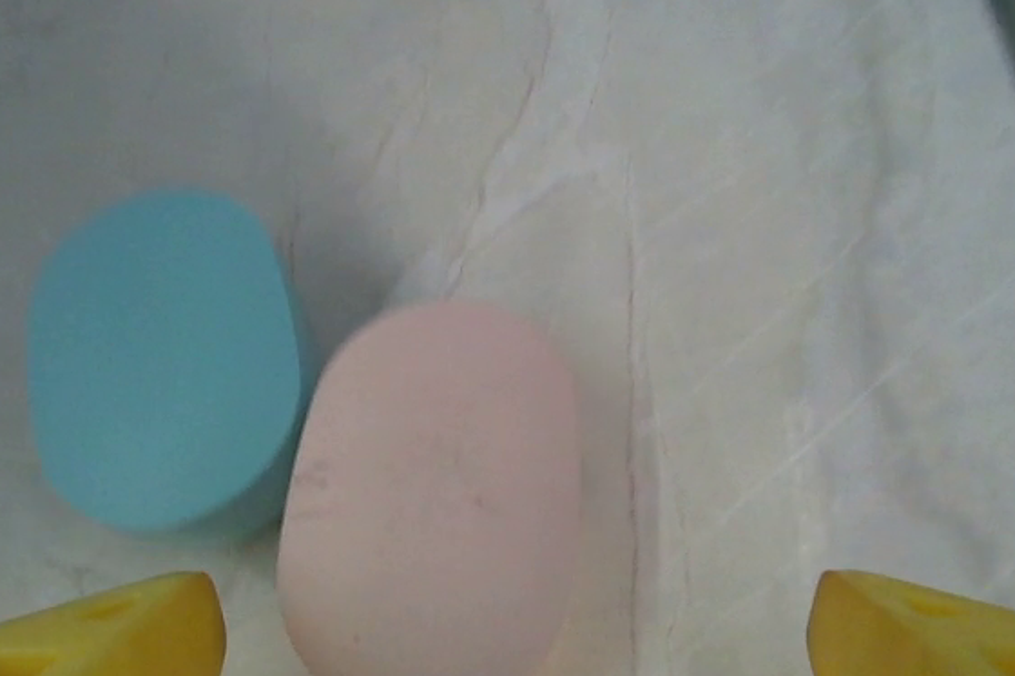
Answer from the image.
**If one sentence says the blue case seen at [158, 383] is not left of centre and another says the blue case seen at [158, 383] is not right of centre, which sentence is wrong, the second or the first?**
the first

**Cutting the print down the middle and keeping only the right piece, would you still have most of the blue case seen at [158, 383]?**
no

